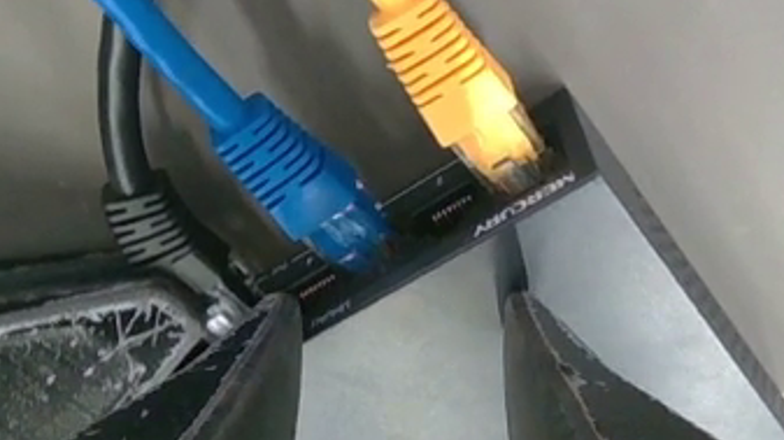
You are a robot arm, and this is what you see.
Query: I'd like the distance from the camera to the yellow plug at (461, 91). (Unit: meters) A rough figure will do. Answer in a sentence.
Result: From the viewpoint of this photo, the yellow plug at (461, 91) is 0.14 metres away.
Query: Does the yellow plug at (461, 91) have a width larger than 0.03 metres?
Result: No
